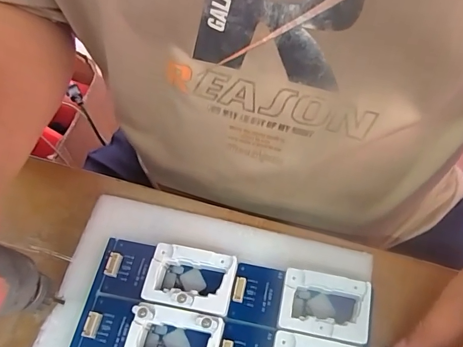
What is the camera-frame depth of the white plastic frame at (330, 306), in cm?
25.5
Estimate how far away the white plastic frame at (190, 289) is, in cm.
26.0
